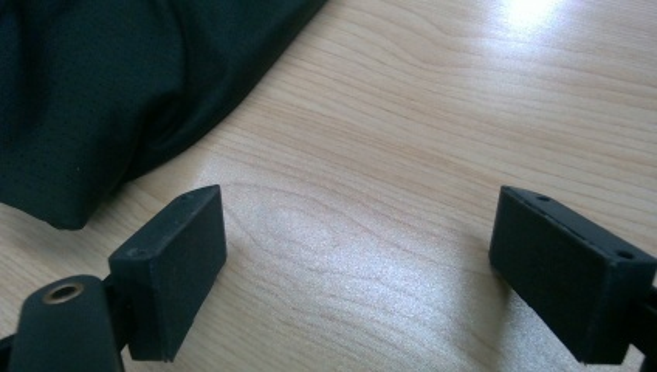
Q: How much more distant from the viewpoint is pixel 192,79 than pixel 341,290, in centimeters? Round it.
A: 2
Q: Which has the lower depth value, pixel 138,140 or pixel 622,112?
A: pixel 138,140
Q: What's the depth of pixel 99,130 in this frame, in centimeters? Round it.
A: 10
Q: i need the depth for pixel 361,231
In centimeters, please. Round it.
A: 11
